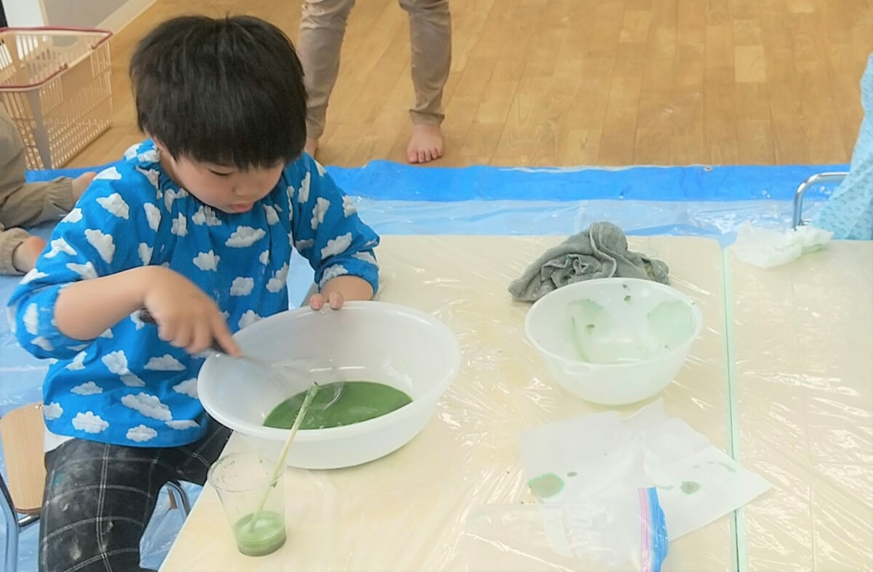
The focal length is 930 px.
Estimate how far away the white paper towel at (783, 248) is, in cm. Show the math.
Edge pixels: (736, 236), (832, 240)
Real span ≈ 11.4 cm
Apparent span = √((832 − 736)² + (240 − 236)²) = 96 px
Depth = focal length × real span ÷ apparent span = 930 × 11.4 ÷ 96 = 110.4 cm
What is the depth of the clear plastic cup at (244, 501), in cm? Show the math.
Edge pixels: (228, 453), (274, 552)
Real span ≈ 8.6 cm
Apparent span = √((274 − 228)² + (552 − 453)²) = 109 px
Depth = focal length × real span ÷ apparent span = 930 × 8.6 ÷ 109 = 73.4 cm
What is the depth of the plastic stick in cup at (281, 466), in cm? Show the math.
Edge pixels: (315, 383), (250, 531)
Real span ≈ 12.9 cm
Apparent span = √((315 − 250)² + (531 − 383)²) = 162 px
Depth = focal length × real span ÷ apparent span = 930 × 12.9 ÷ 162 = 74.1 cm
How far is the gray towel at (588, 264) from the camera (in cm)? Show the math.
Edge pixels: (509, 287), (667, 264)
Real span ≈ 18.3 cm
Apparent span = √((667 − 509)² + (287 − 264)²) = 160 px
Depth = focal length × real span ÷ apparent span = 930 × 18.3 ÷ 160 = 106.4 cm
